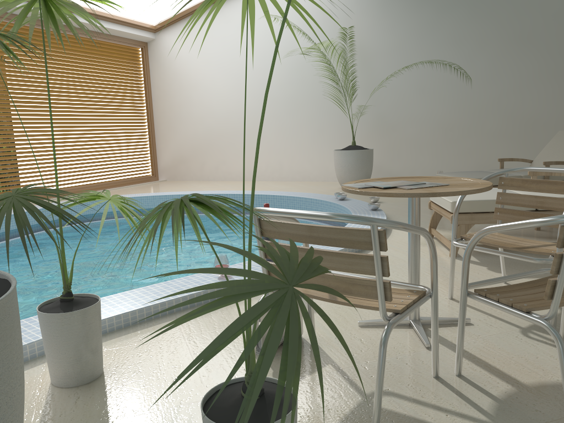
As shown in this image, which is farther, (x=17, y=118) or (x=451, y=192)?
(x=17, y=118)

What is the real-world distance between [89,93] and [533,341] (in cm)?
924

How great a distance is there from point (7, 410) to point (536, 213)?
2.64 metres

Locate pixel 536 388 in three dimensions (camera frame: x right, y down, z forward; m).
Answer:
(0.96, 0.67, 1.84)

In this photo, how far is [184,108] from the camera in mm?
10466

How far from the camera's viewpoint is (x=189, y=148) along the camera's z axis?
10593 millimetres

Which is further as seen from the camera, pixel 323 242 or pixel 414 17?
pixel 414 17

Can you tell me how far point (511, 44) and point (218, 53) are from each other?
5423 mm

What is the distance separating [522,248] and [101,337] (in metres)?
2.06

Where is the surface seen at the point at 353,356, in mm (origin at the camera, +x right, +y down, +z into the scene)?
(318, 642, 2161)

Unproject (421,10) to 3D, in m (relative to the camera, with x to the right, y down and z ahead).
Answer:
(2.33, -3.36, 8.18)

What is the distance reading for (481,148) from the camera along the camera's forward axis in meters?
8.13

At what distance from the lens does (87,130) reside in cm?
949

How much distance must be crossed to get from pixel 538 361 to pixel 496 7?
721cm

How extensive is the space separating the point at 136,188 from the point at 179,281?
6.99 m

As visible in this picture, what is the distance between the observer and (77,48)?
9261 millimetres

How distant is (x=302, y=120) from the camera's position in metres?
9.39

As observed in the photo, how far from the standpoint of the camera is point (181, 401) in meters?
1.85

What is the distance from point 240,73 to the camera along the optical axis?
978 centimetres

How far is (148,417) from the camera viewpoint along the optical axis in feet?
5.77

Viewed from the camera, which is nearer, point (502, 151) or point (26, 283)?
point (26, 283)

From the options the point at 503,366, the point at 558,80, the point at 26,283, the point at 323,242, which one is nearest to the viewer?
the point at 323,242

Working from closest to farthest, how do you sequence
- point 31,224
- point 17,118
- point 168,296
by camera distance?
point 168,296, point 31,224, point 17,118
